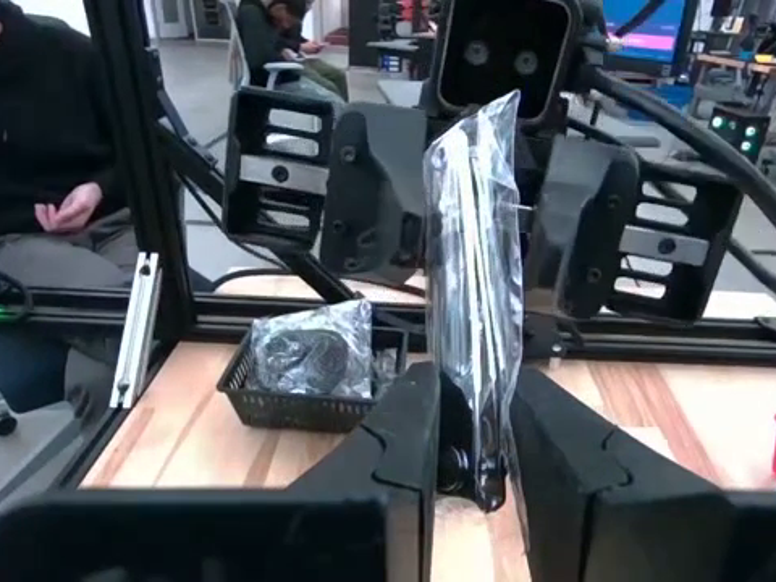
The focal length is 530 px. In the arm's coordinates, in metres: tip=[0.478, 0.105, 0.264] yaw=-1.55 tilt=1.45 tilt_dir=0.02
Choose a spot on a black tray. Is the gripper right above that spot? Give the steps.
Black tray: pixel (265, 409)
Going straight down, the gripper lands at: (473, 381)
Error right in the picture ≈ -0.138 m
Error up in the picture ≈ 0.265 m, after correcting for the viewing angle (in raw pixels, the point is below the landing spot)
Picture right, in the arm's axes = (cos(yaw), sin(yaw)) = (cos(-1.55), sin(-1.55)) = (0.021, -1.000)
Picture up, in the arm's axes = (-sin(yaw), cos(yaw)) = (1.000, 0.021)
Move = error right × picture right + error up × picture up = -0.138 × (0.021, -1.000) + 0.265 × (1.000, 0.021) = (0.262, 0.144) m
Target = tip + move = (0.478, 0.105) + (0.262, 0.144) = (0.740, 0.249) m
Length of the move = √(0.262² + 0.144²) = 0.299 m
Lined up (within 0.02 m)? 0.299 ≥ 0.02, so no
